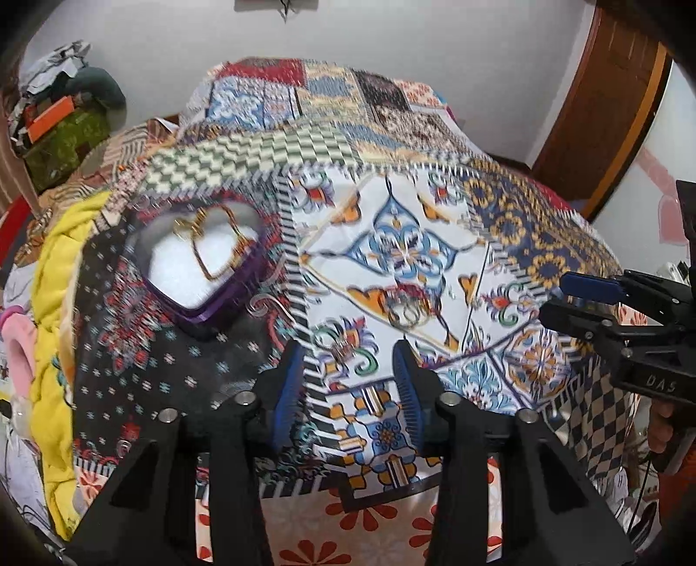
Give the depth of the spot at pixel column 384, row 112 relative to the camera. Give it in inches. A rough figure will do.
About 23 inches

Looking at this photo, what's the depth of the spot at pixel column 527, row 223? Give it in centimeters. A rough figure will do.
About 24 centimeters

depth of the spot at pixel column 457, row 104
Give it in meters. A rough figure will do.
About 1.39 meters

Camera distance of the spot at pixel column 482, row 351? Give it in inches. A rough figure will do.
About 7 inches

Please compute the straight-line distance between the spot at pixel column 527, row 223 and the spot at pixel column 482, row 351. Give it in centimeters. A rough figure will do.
About 16 centimeters

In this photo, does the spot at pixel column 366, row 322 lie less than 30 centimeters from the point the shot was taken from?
Yes

